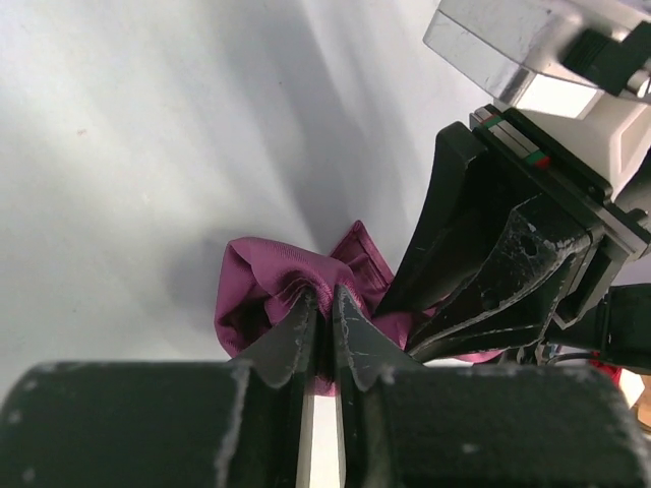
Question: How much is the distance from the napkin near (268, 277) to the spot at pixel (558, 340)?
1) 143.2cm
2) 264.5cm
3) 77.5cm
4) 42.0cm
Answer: 4

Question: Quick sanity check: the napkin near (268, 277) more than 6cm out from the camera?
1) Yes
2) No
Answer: 1

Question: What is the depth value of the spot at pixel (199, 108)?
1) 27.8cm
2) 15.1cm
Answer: 2

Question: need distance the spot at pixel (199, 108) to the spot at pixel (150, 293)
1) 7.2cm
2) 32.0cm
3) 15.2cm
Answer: 1

